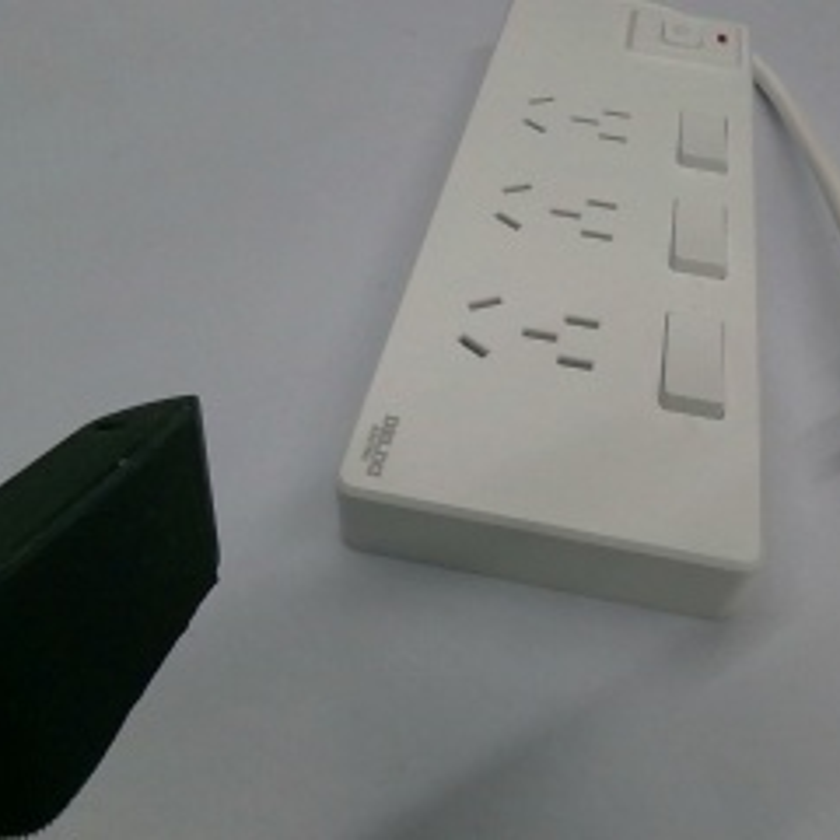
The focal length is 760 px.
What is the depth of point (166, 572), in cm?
8.2
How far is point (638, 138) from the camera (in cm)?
22.1
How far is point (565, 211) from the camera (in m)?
0.20
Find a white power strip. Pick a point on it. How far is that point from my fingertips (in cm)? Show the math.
Where the fingertips would meet: pixel (579, 470), depth ≈ 11.4 cm
White power strip: pixel (554, 467), depth ≈ 15.5 cm
Forward = object depth − fingertip depth = 15.5 − 11.4 = 4.1 cm
Right of the fingertips ≈ -0.1 cm
Down from the fingertips ≈ 0.2 cm
Distance = √(forward² + right² + down²) = √(4.1² + (-0.1)² + 0.2²) = 4.1 cm
